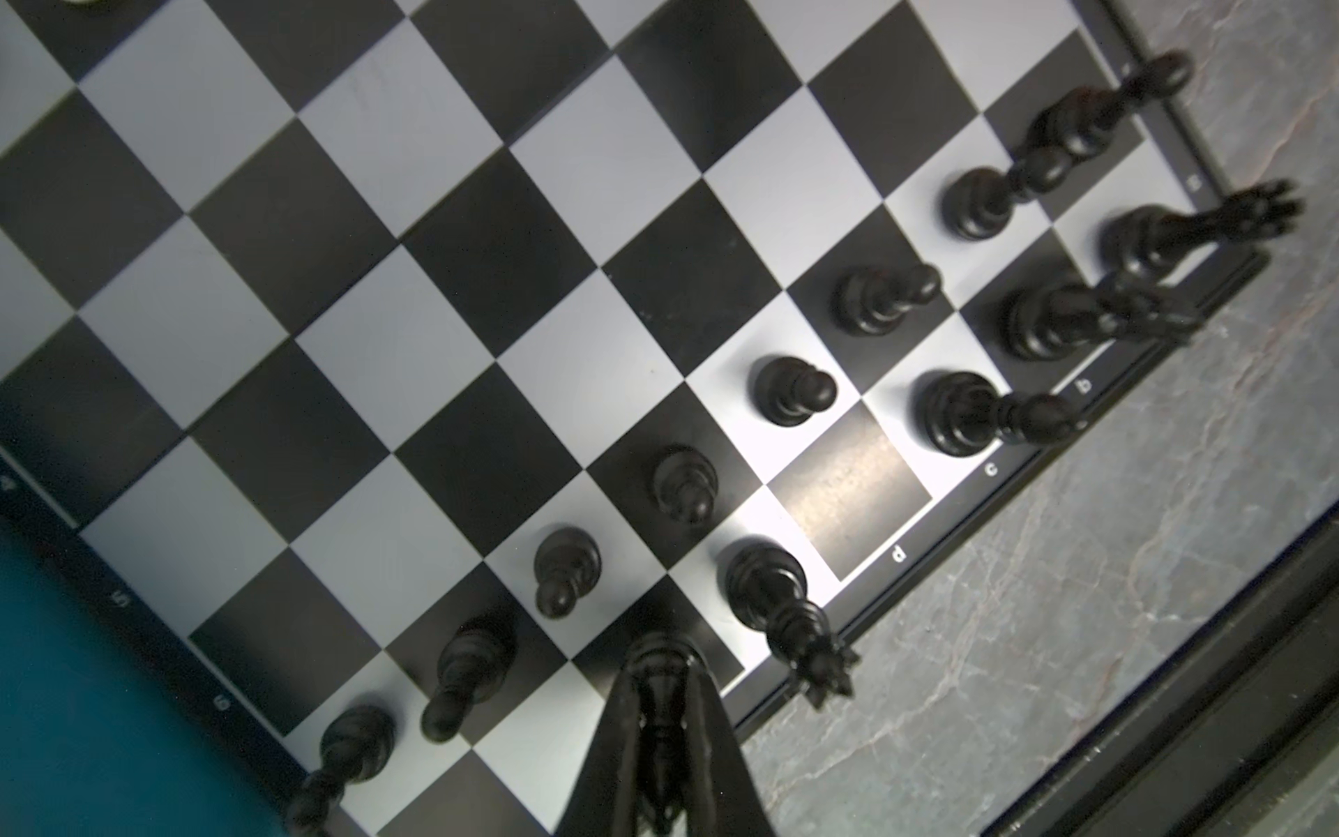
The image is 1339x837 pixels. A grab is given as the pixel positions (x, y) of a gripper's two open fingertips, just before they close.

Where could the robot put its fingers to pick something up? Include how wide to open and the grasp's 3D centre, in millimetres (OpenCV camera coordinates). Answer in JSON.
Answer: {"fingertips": [[414, 647], [529, 694]], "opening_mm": 29, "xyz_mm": [-45, 53, 109]}

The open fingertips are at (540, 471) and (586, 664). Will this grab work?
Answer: Yes

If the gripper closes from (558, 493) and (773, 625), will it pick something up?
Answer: No

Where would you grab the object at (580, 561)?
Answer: [[556, 634], [579, 495]]

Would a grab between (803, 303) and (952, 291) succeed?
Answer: Yes

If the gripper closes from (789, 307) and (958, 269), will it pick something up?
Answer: Yes

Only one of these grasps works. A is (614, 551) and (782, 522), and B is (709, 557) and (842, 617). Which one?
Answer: B

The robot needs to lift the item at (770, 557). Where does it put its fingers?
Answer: [[646, 585], [898, 601]]

